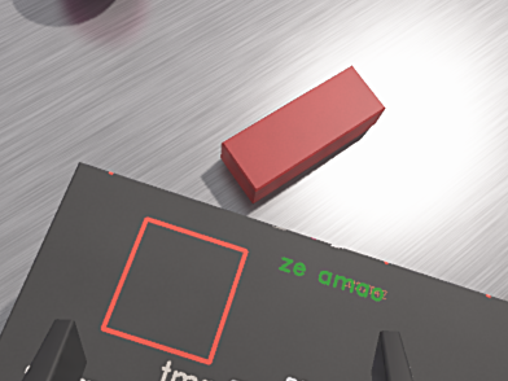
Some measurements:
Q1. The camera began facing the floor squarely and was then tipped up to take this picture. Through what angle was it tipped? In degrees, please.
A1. approx. 17 degrees

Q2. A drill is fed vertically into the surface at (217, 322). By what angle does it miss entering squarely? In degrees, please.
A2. approx. 0 degrees

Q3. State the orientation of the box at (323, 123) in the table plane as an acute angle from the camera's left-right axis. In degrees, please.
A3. approx. 34 degrees

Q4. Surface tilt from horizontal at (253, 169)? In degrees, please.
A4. approx. 0 degrees

